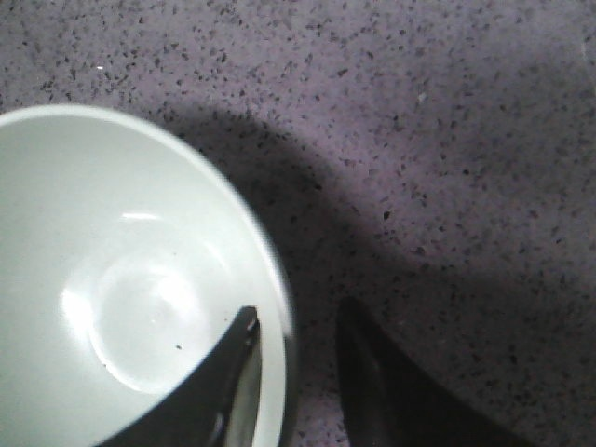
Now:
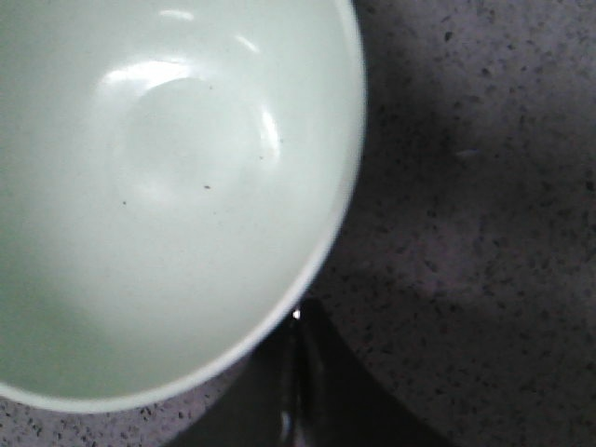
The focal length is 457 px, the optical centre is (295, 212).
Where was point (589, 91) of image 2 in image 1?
[511, 275]
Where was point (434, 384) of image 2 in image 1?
out of view
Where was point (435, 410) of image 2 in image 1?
out of view
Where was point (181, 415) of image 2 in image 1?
out of view
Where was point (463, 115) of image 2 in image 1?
[401, 291]
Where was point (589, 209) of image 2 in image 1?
[512, 383]
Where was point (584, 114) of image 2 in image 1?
[506, 295]
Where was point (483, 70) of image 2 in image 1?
[417, 250]
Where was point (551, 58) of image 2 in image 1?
[477, 242]
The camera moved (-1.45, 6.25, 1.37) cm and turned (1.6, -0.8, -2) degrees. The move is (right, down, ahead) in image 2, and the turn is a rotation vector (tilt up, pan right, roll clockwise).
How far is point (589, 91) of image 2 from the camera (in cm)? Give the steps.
Same point in image 1: (511, 275)
Lens distortion: small
With the camera's turn undone = (511, 275) rotated by (-1.6, 0.8, 2) degrees = (517, 296)
Disparity in y = 296 − 91 = 205 px
Pixels from centre = 296 − 212 = 84 px
Depth = (focal length × move down − pixels from centre × move ahead) / disparity = (457 × 6.25 − 84 × 1.37) / 205 = (2856.25 − 115.08) / 205 = 2741.17 / 205 = 13.4 cm
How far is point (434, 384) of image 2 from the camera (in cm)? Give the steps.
Same point in image 1: out of view, so can't triangulate
Depth by eye ≈ 13.9 cm
